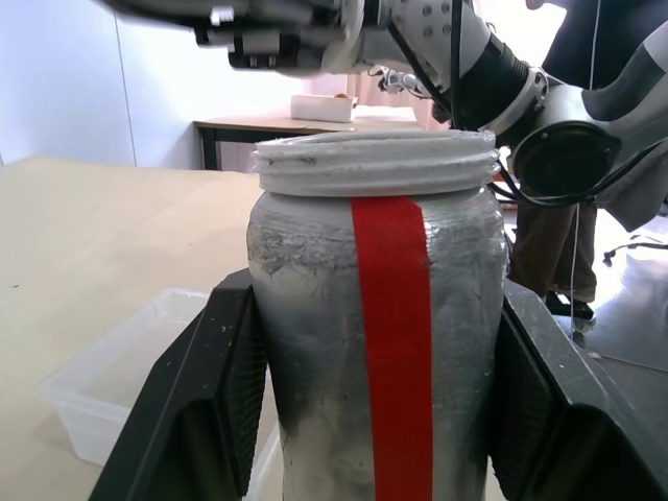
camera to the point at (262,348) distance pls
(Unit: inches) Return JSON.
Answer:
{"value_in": 3.2}
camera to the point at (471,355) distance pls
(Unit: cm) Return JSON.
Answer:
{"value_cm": 6.5}
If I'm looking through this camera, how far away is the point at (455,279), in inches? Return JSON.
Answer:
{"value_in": 2.4}
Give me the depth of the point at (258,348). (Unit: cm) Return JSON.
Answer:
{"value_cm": 7.8}
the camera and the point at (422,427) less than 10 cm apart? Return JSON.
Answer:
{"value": true}
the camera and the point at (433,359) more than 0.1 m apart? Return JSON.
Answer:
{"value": false}
